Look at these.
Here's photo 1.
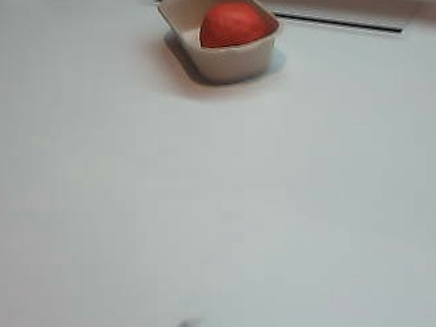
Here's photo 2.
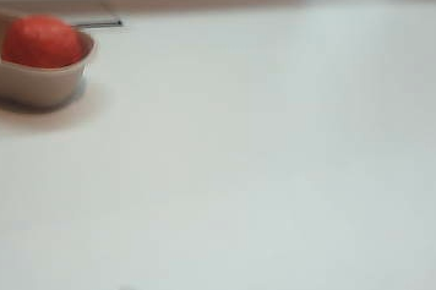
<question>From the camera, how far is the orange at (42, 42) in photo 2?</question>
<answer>It's 496 millimeters away.</answer>
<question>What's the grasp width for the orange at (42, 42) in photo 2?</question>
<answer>I'd say 72 millimeters.</answer>
